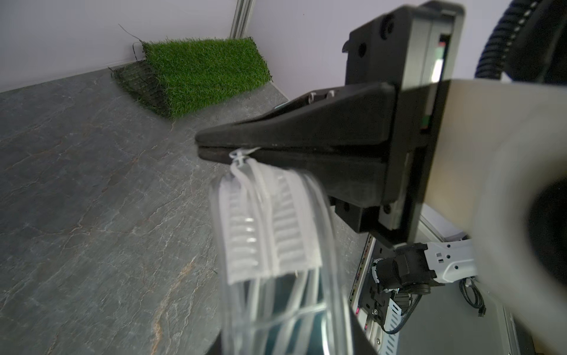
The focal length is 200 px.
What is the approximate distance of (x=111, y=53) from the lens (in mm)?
430

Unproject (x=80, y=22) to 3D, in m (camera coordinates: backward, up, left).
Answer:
(-0.365, 0.263, 0.378)

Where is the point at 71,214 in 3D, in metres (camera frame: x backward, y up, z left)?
(-0.297, -0.055, 0.320)

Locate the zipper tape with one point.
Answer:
(284, 233)

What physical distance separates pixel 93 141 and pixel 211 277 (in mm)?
308

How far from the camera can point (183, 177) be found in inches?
15.60

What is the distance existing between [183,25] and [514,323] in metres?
1.332

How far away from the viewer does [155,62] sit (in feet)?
1.437

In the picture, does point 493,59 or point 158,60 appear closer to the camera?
point 493,59

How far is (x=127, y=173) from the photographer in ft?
1.166

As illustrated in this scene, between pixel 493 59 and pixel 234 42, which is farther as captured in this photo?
pixel 234 42

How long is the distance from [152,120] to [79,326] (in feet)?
1.098

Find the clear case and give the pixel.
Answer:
[276, 308]

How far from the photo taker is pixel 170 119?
442 mm

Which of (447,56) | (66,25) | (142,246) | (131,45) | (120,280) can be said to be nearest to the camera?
(447,56)

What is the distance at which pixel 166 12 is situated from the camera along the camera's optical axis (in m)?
0.474

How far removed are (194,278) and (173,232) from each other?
0.268 feet

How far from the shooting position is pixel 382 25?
72 mm

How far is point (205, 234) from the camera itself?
36.7cm
